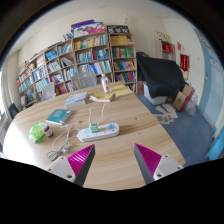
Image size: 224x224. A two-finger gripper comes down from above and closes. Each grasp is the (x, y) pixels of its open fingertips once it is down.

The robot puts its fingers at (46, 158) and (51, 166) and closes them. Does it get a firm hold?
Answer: No

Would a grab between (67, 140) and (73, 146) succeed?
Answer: No

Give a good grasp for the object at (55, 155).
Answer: [[57, 148], [63, 155]]

